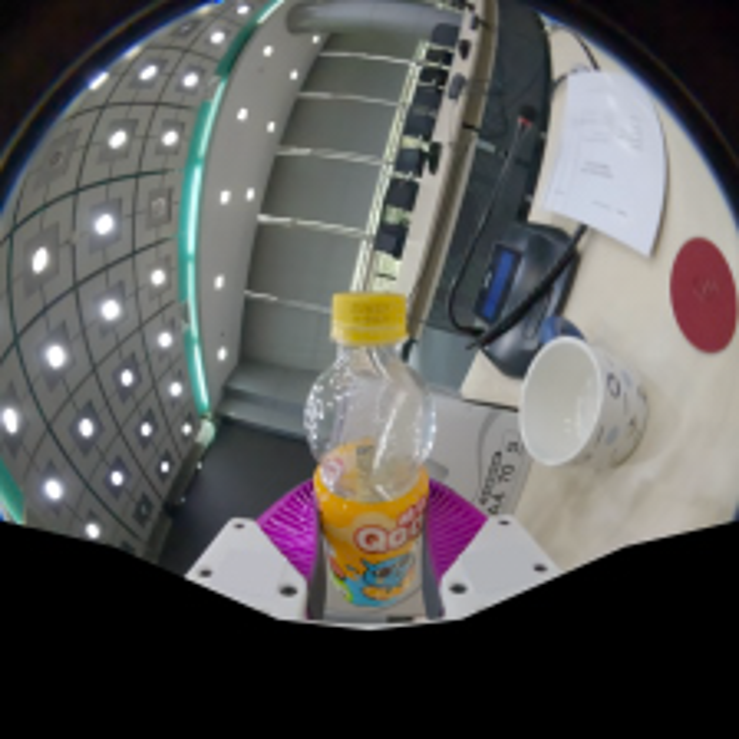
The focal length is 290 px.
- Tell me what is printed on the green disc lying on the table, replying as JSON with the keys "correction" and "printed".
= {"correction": "The disc is dark red, not green.", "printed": "There is a faint mark on it, but it is too blurry to read."}
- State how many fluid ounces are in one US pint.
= 16 US fluid ounces
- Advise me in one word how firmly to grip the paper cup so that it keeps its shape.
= Gently
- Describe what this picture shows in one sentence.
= A gripper with purple ribbed fingers holds a clear plastic bottle with a yellow cap in a conference room, beside a table with a paper cup, a desk microphone, printed papers and a red disc.
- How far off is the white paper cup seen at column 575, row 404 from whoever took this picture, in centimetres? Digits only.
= 22
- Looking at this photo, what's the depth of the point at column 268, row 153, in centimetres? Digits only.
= 353
